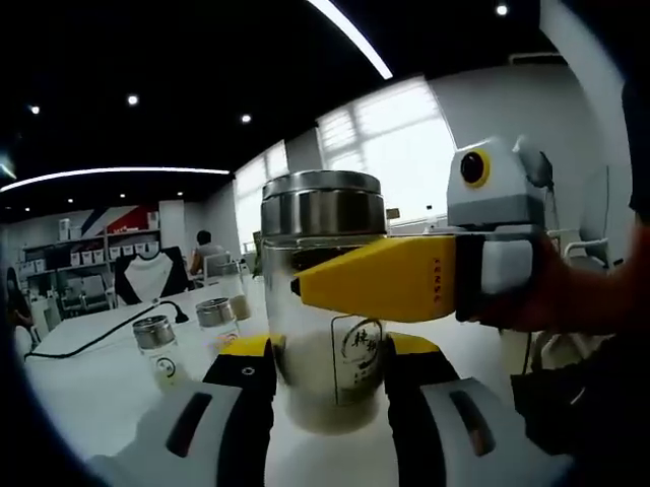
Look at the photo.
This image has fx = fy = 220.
Q1. Find the depth of pixel 426,164. (Unit: m) No need to be exact. Digits only.
A1. 2.1

Q2. Estimate how far from the lens pixel 427,161 is. (Unit: m) No need to be exact. Digits only.
A2. 2.1

Q3. Estimate depth: pixel 441,174. (Unit: m) No need to be exact. Digits only.
A3. 2.0

Q4. For this image, determine the depth of pixel 186,249. (Unit: m) No need to be exact. Digits only.
A4. 4.2

Q5. How far from the camera would you say pixel 348,156 is? (Unit: m) No need to be exact. Digits only.
A5. 2.6

